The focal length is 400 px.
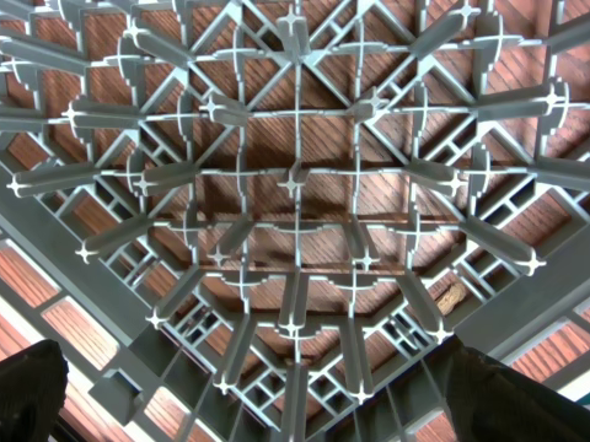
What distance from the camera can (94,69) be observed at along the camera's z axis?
0.269 metres

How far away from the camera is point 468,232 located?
255mm

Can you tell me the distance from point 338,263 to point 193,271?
0.338 ft

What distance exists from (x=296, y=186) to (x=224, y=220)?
0.217ft

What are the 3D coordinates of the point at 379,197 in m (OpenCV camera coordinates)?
(0.056, -0.016, 0.276)

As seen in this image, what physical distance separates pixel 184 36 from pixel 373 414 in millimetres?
286

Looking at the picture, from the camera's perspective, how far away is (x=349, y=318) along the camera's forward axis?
28.9 centimetres

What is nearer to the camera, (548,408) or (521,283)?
(548,408)

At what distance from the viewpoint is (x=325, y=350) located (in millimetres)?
302

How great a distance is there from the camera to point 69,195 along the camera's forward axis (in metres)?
0.285

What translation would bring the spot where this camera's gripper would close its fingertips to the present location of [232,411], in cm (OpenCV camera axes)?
(-3.6, 10.8, 19.8)

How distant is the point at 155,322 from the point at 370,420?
166mm

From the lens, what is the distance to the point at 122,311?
269 millimetres

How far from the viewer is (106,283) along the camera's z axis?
0.903 feet

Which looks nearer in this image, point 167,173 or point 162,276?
point 167,173

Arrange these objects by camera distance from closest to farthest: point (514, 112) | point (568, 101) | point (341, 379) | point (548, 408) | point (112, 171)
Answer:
point (548, 408) < point (514, 112) < point (568, 101) < point (112, 171) < point (341, 379)

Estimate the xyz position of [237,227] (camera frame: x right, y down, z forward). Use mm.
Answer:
(-38, 4, 263)

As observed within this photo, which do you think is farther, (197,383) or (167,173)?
(197,383)

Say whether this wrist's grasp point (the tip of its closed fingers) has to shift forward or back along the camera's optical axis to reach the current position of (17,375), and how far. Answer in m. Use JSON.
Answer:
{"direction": "back", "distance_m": 0.022}

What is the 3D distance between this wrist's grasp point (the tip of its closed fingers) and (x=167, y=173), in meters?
0.171

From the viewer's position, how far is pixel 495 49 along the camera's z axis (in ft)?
0.761

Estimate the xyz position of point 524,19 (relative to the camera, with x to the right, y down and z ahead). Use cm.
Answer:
(13.3, -11.8, 24.4)

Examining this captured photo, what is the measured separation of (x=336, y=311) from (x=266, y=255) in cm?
6.6

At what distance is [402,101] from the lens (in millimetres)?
257

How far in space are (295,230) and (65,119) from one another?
18.4cm

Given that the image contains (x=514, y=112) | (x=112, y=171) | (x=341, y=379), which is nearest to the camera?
(x=514, y=112)

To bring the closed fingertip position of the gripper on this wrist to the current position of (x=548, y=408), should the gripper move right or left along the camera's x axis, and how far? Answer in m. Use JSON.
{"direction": "right", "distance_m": 0.052}
